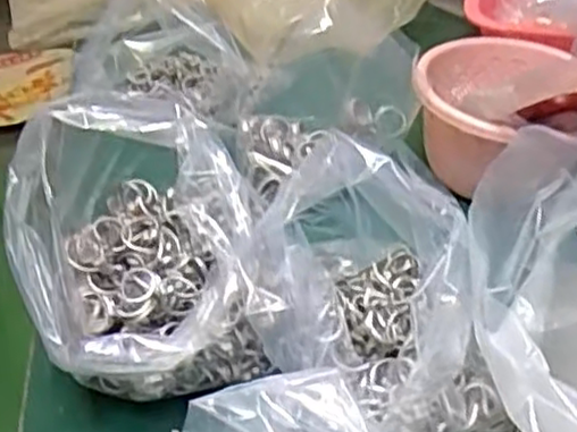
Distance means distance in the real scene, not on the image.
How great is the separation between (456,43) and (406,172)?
0.238 metres

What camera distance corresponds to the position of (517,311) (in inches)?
16.35

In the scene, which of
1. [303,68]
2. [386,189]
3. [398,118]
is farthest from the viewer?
[303,68]

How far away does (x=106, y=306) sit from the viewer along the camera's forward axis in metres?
0.439

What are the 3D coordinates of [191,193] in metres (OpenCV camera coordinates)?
(-0.054, -0.013, 0.446)

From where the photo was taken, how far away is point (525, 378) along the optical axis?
1.256ft

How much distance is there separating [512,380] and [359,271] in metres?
0.133

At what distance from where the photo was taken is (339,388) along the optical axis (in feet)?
1.113

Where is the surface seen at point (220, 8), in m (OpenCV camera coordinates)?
(-0.071, -0.215, 0.835)

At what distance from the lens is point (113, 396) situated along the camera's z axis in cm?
45.9

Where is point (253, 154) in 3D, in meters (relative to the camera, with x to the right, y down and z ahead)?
(-0.026, -0.045, 0.595)

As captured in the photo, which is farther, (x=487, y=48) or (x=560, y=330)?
(x=487, y=48)

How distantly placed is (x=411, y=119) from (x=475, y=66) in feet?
0.256

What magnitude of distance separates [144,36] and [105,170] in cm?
27.0

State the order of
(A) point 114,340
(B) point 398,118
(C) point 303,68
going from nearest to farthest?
(A) point 114,340
(B) point 398,118
(C) point 303,68

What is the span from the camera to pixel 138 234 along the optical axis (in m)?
0.471

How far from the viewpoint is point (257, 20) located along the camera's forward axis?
2.599 ft

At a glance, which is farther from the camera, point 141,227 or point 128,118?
point 141,227

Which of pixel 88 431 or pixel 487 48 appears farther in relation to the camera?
pixel 487 48

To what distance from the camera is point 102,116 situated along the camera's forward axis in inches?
16.44

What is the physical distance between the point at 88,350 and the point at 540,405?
213mm

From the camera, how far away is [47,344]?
0.387 metres

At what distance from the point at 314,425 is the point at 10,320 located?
4.296 ft
